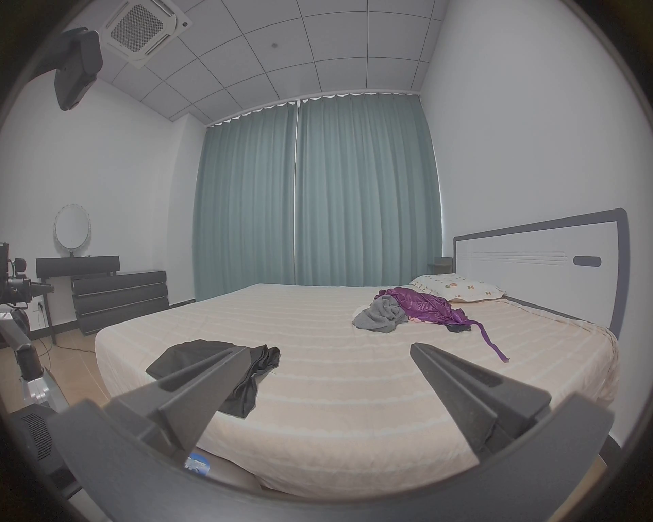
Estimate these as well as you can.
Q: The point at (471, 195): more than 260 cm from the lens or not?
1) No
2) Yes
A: 1
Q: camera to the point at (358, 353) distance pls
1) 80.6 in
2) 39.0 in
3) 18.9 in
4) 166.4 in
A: 3
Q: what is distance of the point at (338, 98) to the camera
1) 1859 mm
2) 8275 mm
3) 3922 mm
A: 1
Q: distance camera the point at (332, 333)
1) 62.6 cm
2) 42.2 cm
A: 1
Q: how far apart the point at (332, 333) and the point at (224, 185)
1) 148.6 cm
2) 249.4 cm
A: 2
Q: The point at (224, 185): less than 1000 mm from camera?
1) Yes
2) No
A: 2
